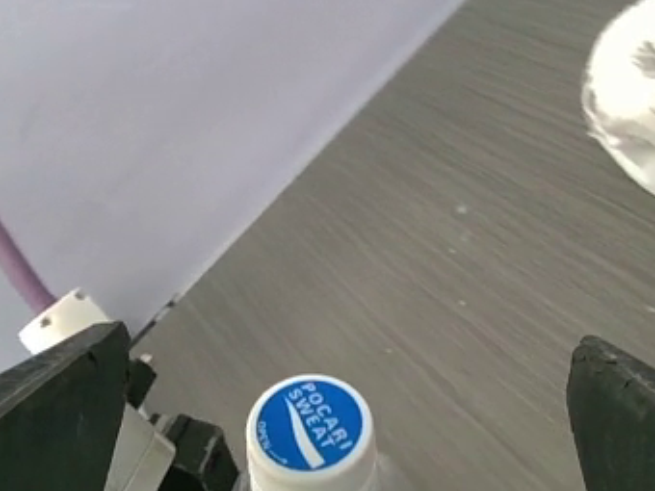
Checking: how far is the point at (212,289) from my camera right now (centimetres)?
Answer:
80.3 cm
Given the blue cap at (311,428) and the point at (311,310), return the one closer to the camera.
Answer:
the blue cap at (311,428)
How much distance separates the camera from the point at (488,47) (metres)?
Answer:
0.767 m
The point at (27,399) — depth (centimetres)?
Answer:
10.7 cm
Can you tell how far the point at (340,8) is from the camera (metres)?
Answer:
0.842 m
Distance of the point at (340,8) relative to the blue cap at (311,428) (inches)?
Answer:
29.0 in
